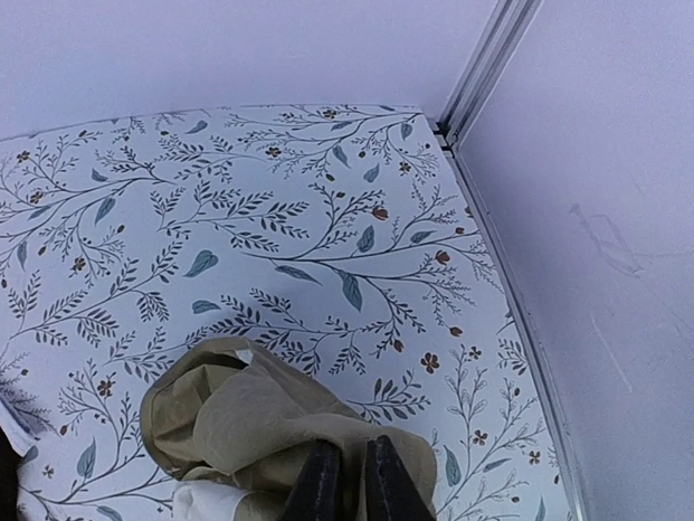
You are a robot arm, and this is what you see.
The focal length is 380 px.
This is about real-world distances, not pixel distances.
how far pixel x=574, y=426 from pixel x=599, y=276 152 millimeters
Which of pixel x=53, y=245 or pixel x=488, y=31 is the shorter distance from the camera? pixel x=53, y=245
what depth is pixel x=178, y=39 at 306 millimeters
camera to pixel x=574, y=426 distance pls 310 millimeters
State how much farther from the camera pixel x=219, y=50 is than pixel x=19, y=302. 85 millimeters
Tell me the distance between the camera and pixel x=599, y=276. 309 millimeters
what's the real distance pixel x=19, y=302 to pixel x=488, y=31 556 millimeters
Kindly provide the distance between pixel x=53, y=245 and pixel x=178, y=39. 231 millimeters
